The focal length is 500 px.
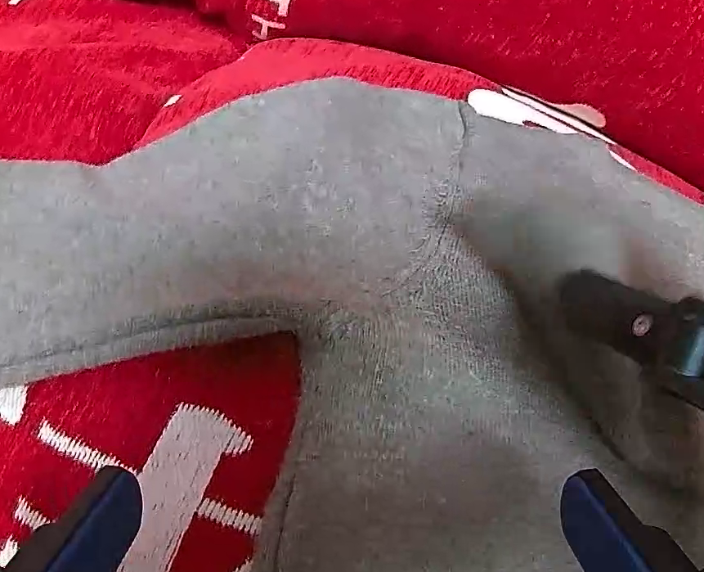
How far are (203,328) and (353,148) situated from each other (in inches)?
4.43

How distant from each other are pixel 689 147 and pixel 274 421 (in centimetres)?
35.8

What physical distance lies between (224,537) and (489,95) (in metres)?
0.31

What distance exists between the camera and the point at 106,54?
0.885 feet

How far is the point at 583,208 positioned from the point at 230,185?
17.8cm

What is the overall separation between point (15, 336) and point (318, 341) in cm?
10.4

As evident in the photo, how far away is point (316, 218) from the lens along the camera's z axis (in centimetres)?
18.5

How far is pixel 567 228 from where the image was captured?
227 mm

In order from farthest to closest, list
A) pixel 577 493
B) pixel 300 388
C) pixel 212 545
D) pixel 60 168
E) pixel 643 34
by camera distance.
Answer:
pixel 643 34
pixel 60 168
pixel 300 388
pixel 212 545
pixel 577 493

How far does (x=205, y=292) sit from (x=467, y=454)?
93 mm

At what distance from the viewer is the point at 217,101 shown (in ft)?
0.86

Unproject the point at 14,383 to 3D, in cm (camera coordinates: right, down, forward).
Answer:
(-11.1, 3.0, 13.7)

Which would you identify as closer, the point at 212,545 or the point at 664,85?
the point at 212,545

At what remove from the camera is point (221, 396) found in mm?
146

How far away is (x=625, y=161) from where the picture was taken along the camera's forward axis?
0.33 m

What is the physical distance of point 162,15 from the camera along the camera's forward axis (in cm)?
32.9

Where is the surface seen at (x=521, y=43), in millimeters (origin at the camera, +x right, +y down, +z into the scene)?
(113, -165, 300)

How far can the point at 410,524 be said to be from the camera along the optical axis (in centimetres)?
12.6

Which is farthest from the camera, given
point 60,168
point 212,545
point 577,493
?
point 60,168

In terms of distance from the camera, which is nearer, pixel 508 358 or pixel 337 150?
pixel 508 358

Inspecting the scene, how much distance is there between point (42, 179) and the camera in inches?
7.74

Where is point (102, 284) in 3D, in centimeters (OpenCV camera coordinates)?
(-8.6, -0.2, 15.9)

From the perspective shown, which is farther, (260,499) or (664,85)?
(664,85)
